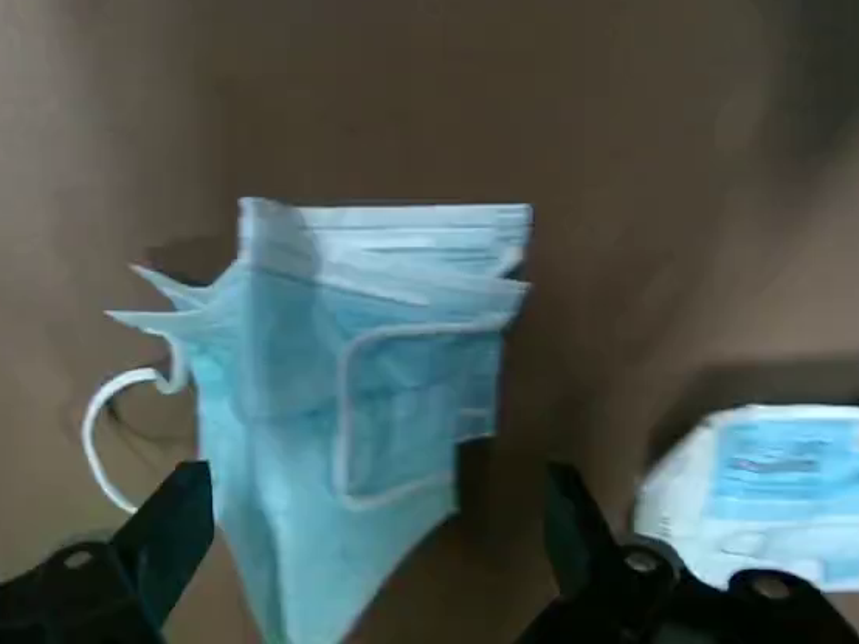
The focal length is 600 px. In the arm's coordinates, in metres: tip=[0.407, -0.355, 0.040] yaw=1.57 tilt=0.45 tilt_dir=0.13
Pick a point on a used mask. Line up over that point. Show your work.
Used mask: at (357, 365)
Where the gripper would land: (380, 394)
Error right in the image ≈ -0.006 m
Error up in the image ≈ 0.011 m
Image right, in the arm's axes = (cos(yaw), sin(yaw)) = (cos(1.57), sin(1.57)) = (0.001, 1.000)
Image up, in the arm's axes = (-sin(yaw), cos(yaw)) = (-1.000, 0.001)
Move = error right × image right + error up × image up = -0.006 × (0.001, 1.000) + 0.011 × (-1.000, 0.001) = (-0.011, -0.006) m
New position = tip + move = (0.407, -0.355) + (-0.011, -0.006) = (0.396, -0.361) m
Length of the move = √((-0.011)² + (-0.006)²) = 0.013 m
Lined up already (within 0.02 m)? 0.013 < 0.02, so yes
